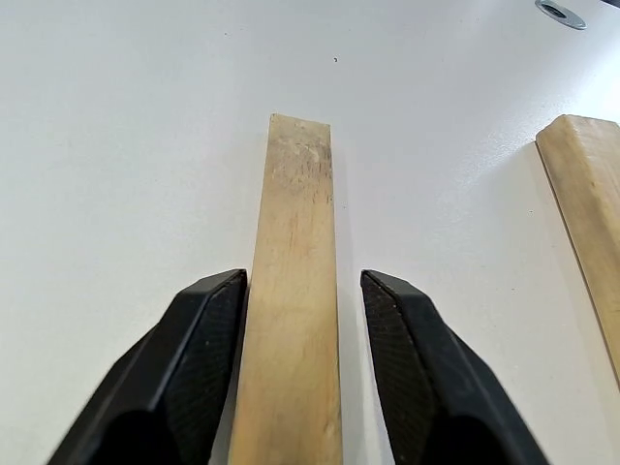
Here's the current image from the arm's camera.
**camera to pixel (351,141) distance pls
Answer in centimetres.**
14.2 centimetres

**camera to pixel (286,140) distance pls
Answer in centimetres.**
11.9 centimetres

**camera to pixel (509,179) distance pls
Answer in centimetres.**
14.9 centimetres

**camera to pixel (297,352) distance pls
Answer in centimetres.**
8.0 centimetres

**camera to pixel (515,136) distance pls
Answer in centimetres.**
16.9 centimetres

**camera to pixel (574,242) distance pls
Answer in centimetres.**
13.2 centimetres

